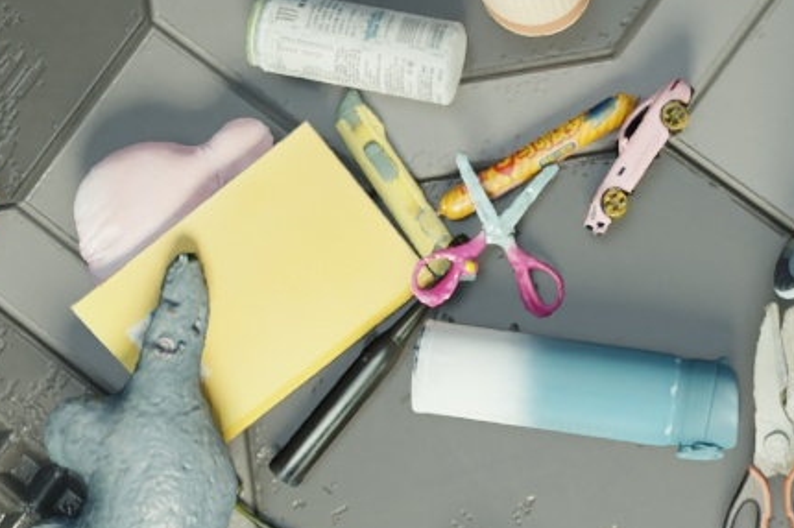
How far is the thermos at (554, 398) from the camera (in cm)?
114.1
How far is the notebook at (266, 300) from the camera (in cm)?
117.2
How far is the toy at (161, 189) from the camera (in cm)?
118.7
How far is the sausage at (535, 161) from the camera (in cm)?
118.0
